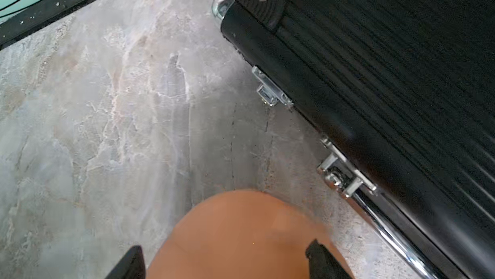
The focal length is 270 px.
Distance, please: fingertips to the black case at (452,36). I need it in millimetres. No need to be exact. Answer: 126 mm
